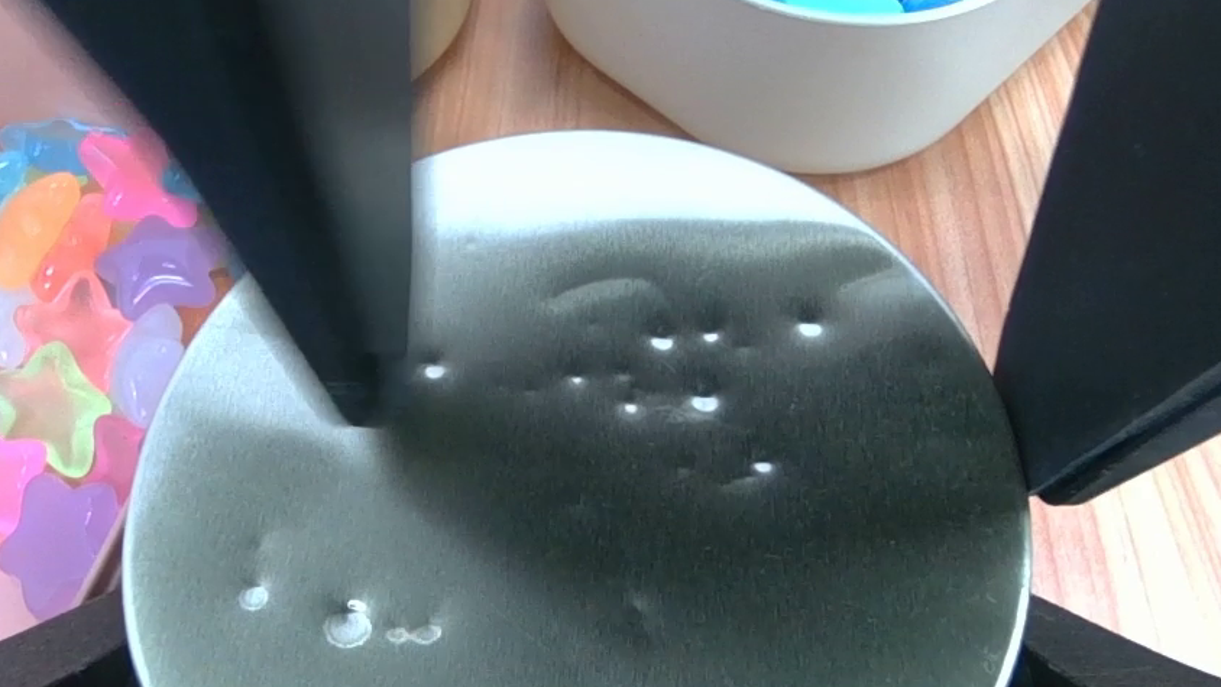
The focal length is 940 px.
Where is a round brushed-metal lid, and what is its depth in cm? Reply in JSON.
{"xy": [582, 590], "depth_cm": 7.6}
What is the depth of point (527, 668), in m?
0.073
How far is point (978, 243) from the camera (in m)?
0.178
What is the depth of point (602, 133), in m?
0.098
